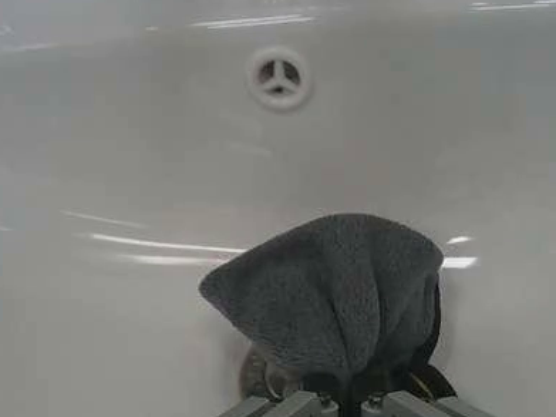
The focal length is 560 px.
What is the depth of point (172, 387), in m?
0.26
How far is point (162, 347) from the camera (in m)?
0.27
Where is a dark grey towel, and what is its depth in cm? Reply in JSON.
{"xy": [336, 296], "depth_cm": 18.0}
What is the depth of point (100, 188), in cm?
26.2
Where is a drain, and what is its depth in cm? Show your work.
Pixel: (279, 78)
Edge pixels: (279, 47), (279, 110)
Apparent size = 110 - 47 = 63 px
Real size ≈ 2.5 cm
Distance = focal length · real size / apparent size = 560 · 2.5 / 63 = 22.2 cm
